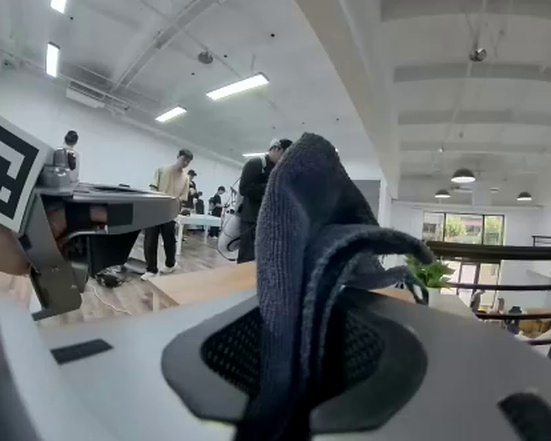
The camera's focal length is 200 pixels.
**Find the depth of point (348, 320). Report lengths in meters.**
approximately 0.080 m

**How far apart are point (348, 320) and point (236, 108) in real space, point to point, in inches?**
approximately 215.2 in

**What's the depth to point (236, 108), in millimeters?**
approximately 4617 mm

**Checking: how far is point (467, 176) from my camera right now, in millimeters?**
approximately 2958 mm

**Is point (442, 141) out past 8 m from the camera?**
no

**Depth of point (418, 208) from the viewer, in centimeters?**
approximately 580.8 cm

